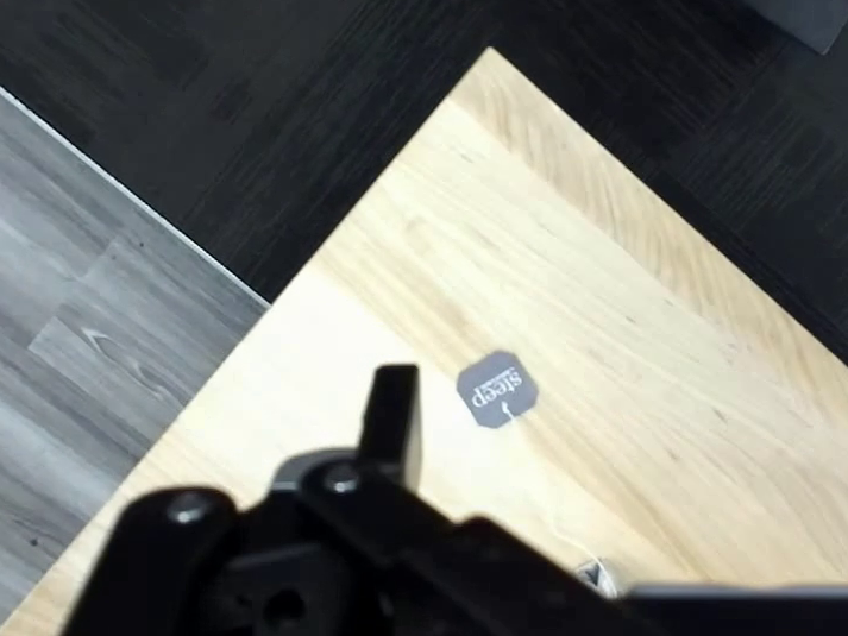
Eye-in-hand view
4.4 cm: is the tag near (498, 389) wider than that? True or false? False
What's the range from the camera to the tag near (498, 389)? 35.4 cm
